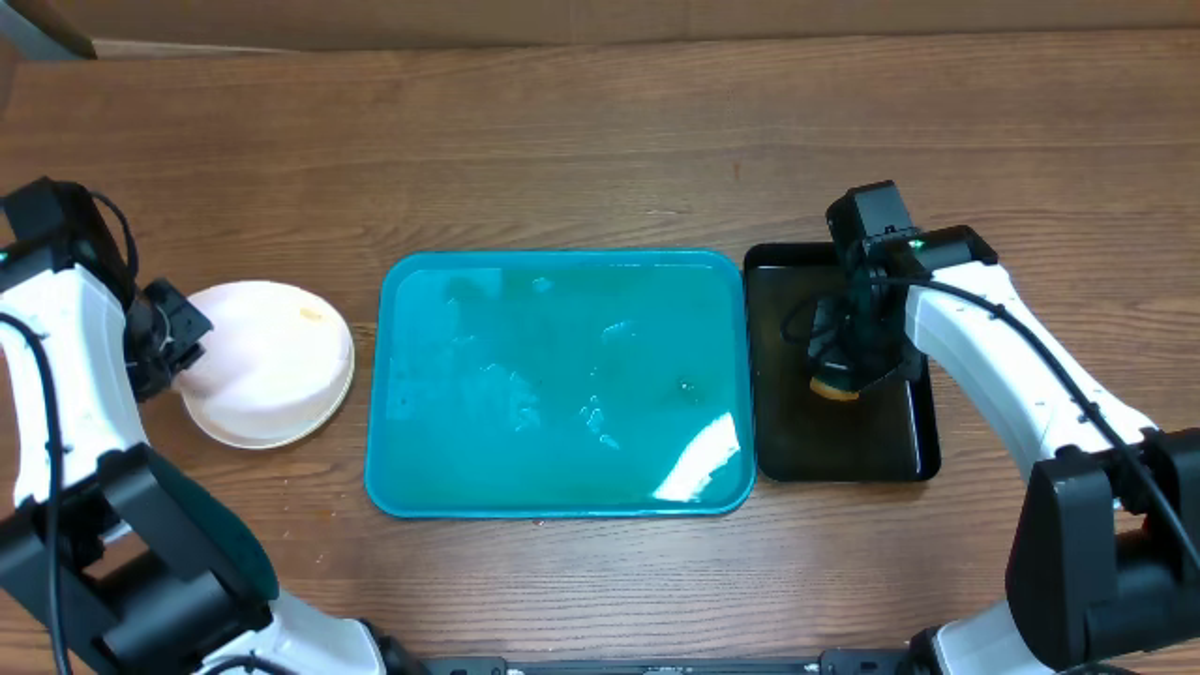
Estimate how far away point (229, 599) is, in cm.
46.7
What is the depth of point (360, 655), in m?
0.66
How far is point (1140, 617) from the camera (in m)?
0.44
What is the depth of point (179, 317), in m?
0.74
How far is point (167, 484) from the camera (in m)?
0.44
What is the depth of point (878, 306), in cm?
62.8
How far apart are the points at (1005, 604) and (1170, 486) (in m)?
0.14
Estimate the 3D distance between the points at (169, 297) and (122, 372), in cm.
23.0
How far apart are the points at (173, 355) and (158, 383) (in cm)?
2.8
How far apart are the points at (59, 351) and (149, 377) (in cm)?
23.2
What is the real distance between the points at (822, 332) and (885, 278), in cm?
17.4
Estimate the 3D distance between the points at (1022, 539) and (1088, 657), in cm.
6.5
